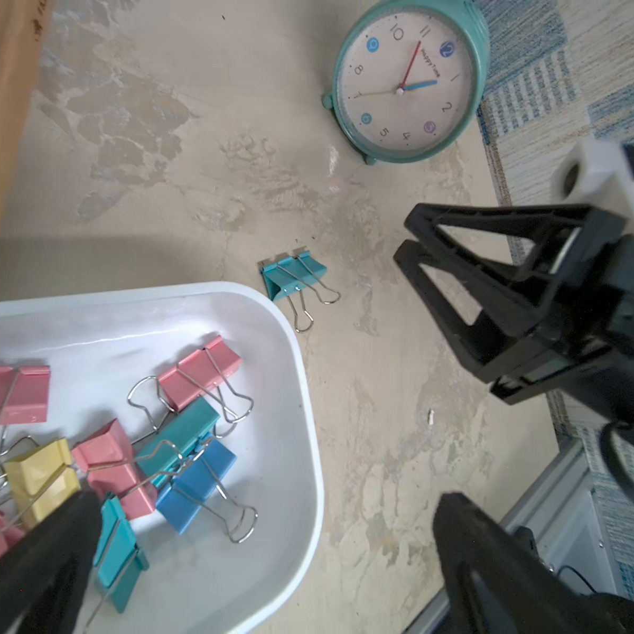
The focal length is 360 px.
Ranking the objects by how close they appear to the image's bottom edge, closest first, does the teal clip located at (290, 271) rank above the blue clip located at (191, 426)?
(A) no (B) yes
A
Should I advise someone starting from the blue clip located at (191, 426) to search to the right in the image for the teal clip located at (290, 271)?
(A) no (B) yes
B
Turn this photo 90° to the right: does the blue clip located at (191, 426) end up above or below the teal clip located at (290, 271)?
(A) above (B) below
A
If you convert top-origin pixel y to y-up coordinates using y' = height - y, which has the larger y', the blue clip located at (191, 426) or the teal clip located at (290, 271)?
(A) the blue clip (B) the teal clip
B
